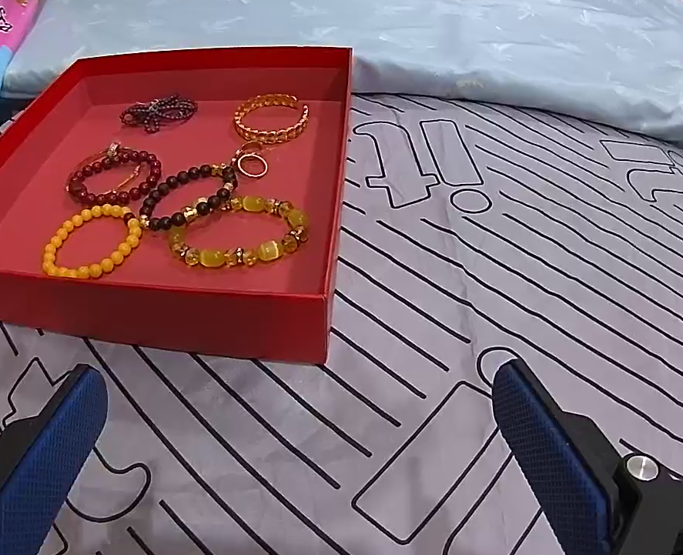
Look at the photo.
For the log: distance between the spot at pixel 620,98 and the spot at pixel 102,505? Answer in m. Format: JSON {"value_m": 0.459}
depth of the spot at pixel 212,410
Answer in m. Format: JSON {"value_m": 0.198}
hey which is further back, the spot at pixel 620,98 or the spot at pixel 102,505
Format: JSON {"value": "spot at pixel 620,98"}
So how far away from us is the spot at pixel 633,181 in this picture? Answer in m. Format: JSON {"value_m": 0.310}
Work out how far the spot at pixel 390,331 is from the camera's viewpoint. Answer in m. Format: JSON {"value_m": 0.228}
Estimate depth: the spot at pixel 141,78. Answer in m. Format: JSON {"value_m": 0.352}
